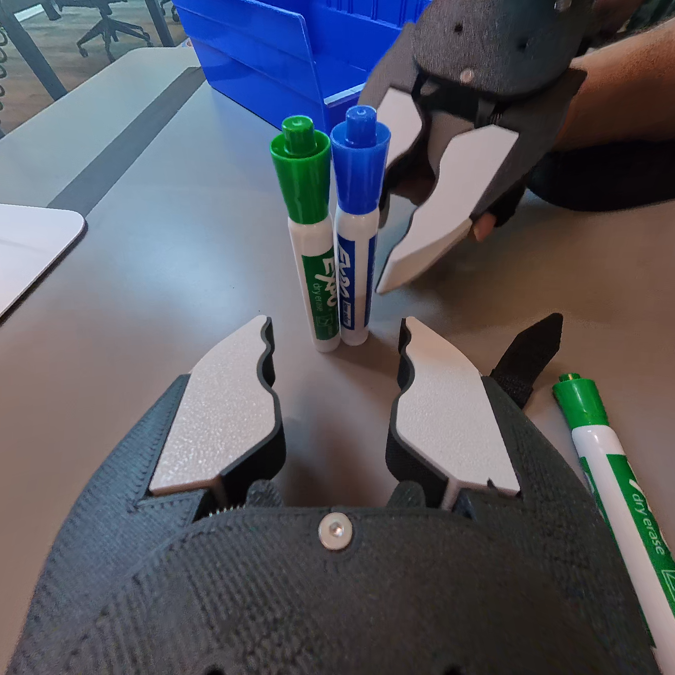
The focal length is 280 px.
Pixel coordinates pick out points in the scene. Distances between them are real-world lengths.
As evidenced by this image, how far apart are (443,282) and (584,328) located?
0.301 ft

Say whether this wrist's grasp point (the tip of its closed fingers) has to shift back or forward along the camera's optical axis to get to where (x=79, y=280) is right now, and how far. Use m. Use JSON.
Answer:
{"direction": "forward", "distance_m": 0.074}

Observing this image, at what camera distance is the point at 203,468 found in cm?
6.4

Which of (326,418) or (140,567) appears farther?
(326,418)

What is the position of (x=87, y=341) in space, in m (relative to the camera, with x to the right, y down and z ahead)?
(-0.167, 0.003, 0.189)

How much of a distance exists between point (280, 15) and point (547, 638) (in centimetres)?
34.6

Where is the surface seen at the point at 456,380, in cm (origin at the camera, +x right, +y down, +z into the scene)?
(3.7, 1.4, 8.9)

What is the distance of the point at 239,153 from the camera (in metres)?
0.307

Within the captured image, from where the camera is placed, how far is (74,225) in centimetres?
24.6

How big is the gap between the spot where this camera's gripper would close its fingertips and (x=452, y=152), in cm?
9.8

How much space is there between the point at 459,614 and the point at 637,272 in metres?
0.271

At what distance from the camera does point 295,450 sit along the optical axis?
0.493 feet

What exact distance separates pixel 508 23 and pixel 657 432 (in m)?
0.211

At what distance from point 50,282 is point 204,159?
18.8 cm

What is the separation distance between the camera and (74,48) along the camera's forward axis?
277.0 centimetres

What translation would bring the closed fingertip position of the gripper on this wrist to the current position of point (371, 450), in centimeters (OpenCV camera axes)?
(1.8, 6.8, 0.5)

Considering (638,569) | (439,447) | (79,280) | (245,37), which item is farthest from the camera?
(245,37)

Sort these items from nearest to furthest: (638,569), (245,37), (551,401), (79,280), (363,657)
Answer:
(363,657)
(638,569)
(551,401)
(79,280)
(245,37)

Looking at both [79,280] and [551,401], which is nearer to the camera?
[551,401]

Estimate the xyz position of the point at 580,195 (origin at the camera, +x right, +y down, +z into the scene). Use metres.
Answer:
(0.201, -0.117, 0.233)

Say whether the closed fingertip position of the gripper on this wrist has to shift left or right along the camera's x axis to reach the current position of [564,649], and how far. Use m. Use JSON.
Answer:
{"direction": "right", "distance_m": 0.031}

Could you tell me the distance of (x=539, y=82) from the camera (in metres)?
0.122

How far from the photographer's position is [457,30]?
0.135m

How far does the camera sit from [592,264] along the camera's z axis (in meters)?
0.210

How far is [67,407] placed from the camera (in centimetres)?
16.6

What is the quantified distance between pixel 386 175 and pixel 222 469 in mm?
149

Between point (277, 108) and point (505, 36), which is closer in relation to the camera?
point (505, 36)
